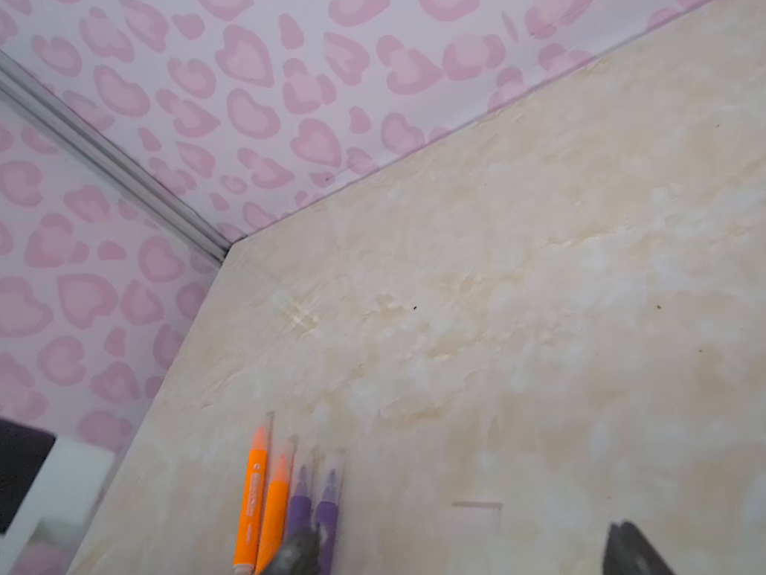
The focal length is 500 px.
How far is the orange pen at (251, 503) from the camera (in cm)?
40.5
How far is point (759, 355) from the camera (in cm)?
27.0
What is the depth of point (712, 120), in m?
0.386
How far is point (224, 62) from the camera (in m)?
0.624
